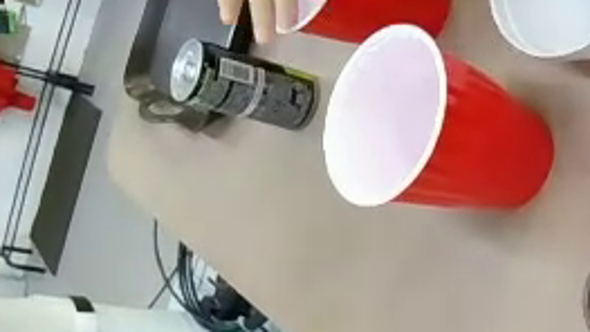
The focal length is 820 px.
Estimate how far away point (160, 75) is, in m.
1.00
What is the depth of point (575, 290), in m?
0.43
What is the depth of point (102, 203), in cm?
391.1
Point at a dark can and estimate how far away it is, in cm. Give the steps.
Pixel: (214, 81)
Endpoints: (172, 67), (312, 109)
Apparent span = √((312 − 172)² + (109 − 67)²) = 146 px
Real span ≈ 12.1 cm
Depth = focal length × real span ÷ apparent span = 820 × 12.1 ÷ 146 = 68.0 cm
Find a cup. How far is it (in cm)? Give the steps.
Pixel: (389, 106)
Endpoints: (329, 114), (544, 118)
Apparent span = √((544 − 329)² + (118 − 114)²) = 215 px
Real span ≈ 12.6 cm
Depth = focal length × real span ÷ apparent span = 820 × 12.6 ÷ 215 = 48.1 cm
